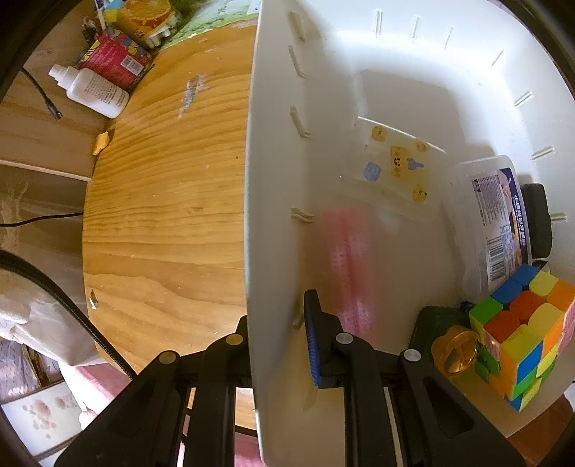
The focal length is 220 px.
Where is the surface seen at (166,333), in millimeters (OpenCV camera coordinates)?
(-134, 101, 200)

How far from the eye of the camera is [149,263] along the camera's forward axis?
202mm

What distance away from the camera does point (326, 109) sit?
151 millimetres

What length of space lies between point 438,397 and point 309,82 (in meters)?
0.214

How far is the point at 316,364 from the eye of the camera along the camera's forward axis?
0.233ft

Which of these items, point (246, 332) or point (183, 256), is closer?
point (246, 332)

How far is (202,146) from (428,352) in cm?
25.8

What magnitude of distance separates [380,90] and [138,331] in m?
0.366

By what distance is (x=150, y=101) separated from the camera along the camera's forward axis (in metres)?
0.204

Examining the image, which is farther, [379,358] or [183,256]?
[183,256]

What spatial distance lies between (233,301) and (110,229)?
0.200 m

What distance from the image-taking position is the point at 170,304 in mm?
197

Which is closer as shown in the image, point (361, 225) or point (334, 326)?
point (334, 326)

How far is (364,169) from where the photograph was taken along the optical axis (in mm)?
152

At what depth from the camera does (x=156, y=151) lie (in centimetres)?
20.0

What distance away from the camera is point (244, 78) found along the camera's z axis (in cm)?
17.7

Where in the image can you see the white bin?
(272, 215)

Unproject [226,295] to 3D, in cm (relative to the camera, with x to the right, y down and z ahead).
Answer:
(-5.4, 4.8, 18.3)
